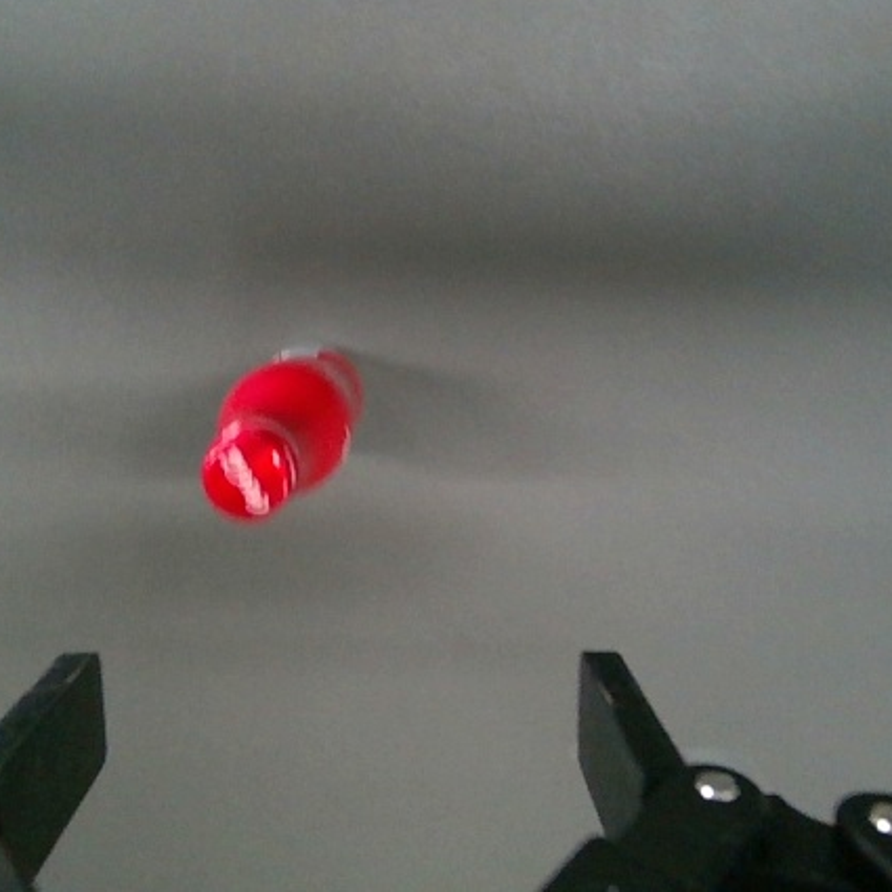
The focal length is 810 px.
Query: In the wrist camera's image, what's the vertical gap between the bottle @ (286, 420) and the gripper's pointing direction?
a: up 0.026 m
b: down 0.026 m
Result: a
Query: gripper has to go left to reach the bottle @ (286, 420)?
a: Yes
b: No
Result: a
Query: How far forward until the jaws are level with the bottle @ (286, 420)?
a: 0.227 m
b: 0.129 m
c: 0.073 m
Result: b
